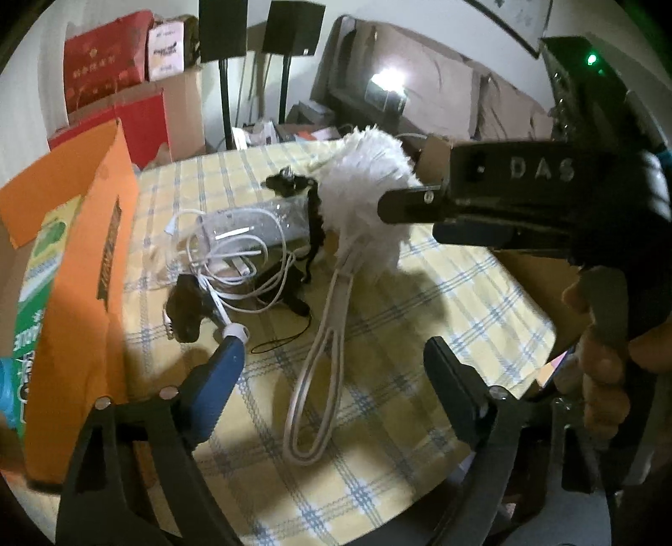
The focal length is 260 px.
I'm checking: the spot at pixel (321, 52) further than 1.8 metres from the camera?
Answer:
No.
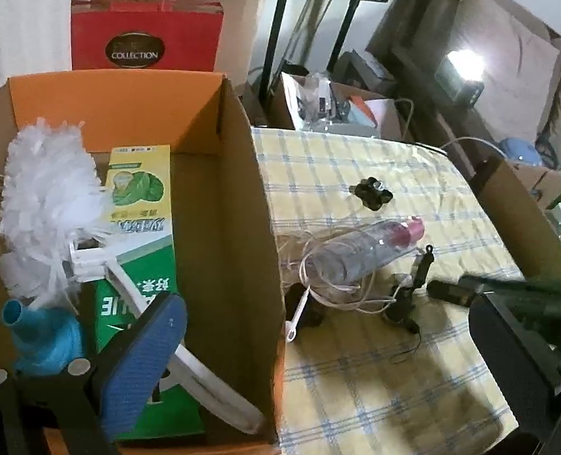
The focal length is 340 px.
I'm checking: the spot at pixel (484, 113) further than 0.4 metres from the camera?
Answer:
Yes.
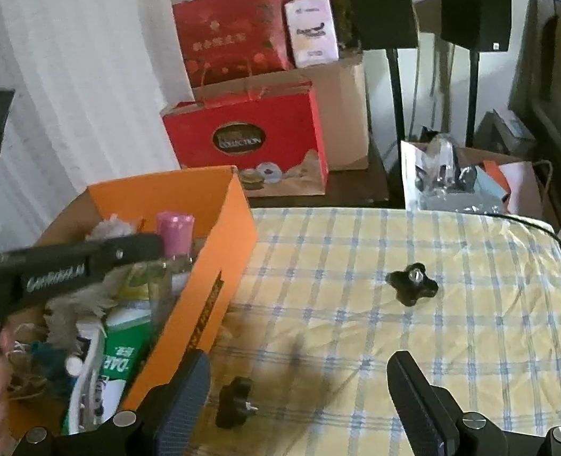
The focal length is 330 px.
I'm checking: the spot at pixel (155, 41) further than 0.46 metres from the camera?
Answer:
Yes.
